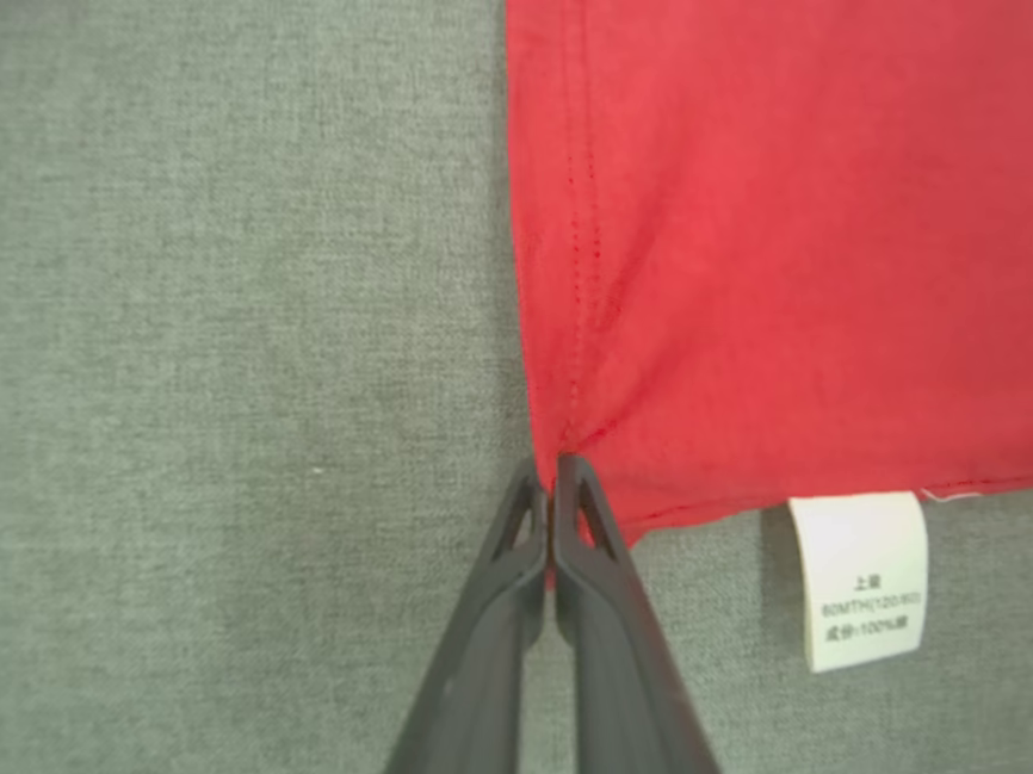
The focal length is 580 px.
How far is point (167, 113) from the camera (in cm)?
10.8
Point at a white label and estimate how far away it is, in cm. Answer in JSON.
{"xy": [859, 579], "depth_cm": 10.9}
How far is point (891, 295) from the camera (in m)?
0.122
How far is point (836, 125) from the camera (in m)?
0.126
